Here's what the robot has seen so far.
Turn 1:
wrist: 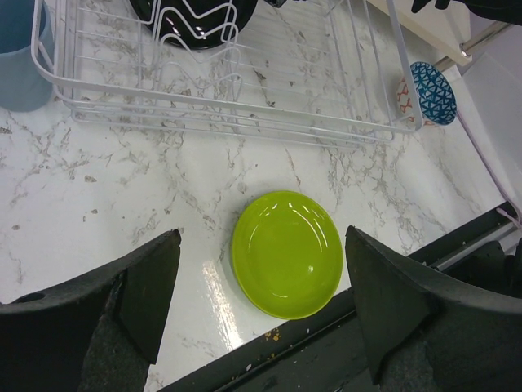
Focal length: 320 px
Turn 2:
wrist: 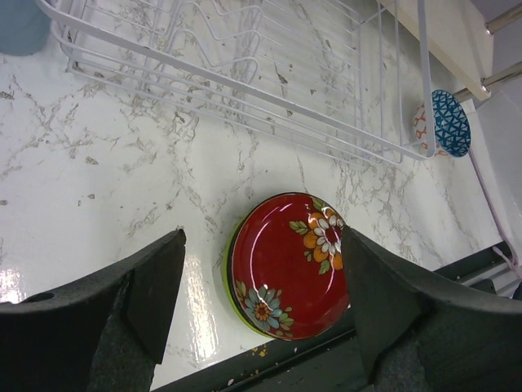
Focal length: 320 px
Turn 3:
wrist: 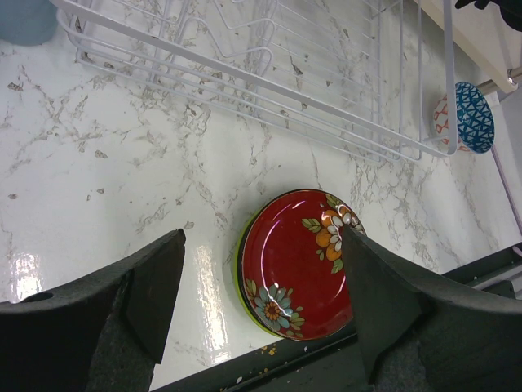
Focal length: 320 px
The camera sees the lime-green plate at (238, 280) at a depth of 31.2 cm.
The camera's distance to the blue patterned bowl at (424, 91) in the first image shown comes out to 56.7 cm.
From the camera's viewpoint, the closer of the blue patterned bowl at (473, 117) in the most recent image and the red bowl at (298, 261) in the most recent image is the red bowl.
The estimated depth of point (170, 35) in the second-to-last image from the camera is 35.8 cm.
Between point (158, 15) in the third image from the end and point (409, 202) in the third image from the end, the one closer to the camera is point (158, 15) in the third image from the end.
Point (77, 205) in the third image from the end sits 31.1 cm from the camera.
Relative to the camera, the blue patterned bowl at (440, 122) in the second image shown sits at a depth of 56.3 cm.
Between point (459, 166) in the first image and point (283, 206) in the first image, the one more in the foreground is point (283, 206) in the first image.
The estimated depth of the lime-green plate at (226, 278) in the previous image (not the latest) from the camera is 32.3 cm.
